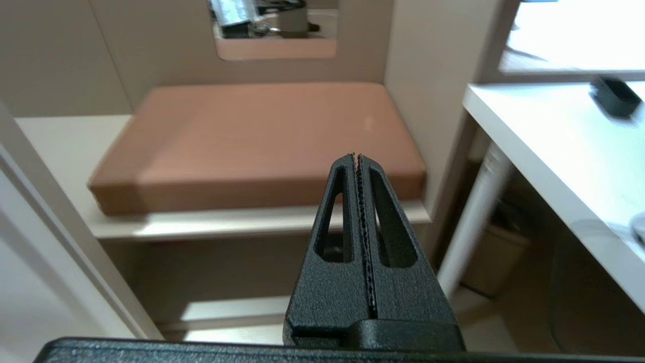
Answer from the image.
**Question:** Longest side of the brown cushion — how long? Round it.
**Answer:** 26 inches

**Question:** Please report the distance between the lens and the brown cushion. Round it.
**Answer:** 28 inches

